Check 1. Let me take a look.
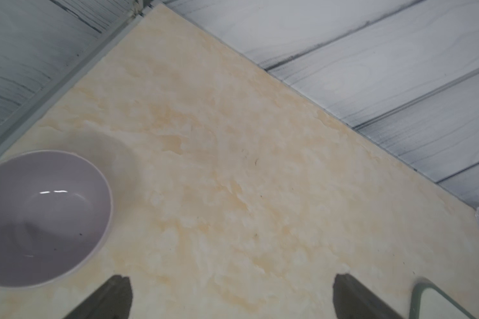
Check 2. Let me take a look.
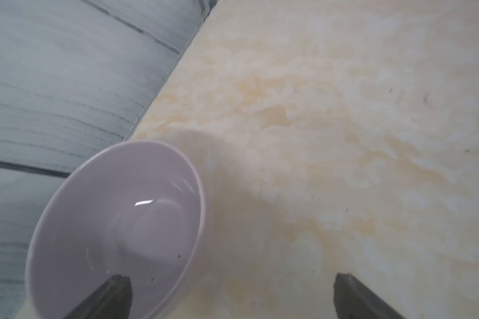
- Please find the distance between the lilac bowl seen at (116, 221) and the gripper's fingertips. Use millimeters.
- 119 mm.
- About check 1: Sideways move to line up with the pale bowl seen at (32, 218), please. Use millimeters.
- Left 200 mm.
